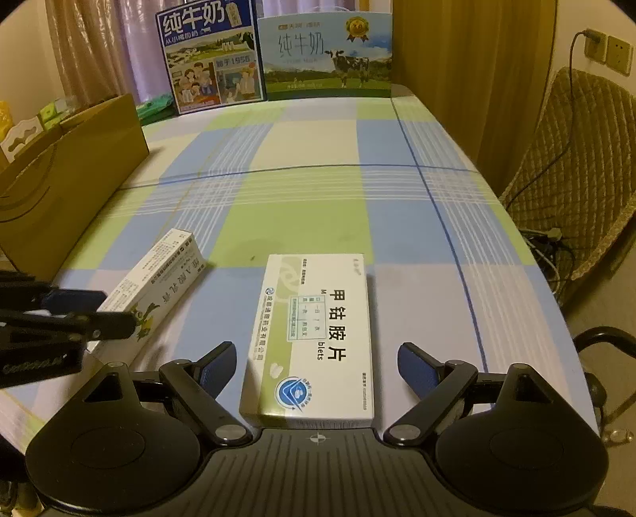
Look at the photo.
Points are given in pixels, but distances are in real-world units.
Point column 260, row 138 and point column 121, row 372 are 0.439 m apart.
The real-world distance between point column 454, row 276 and point column 402, row 109 is approximately 0.430 m.
Relative to the camera, point column 260, row 138 sits at a depth of 0.434 m.
From point column 278, row 355 to point column 234, row 269 it is 0.137 m.
The camera is separated from point column 121, row 372 by 0.073 m.
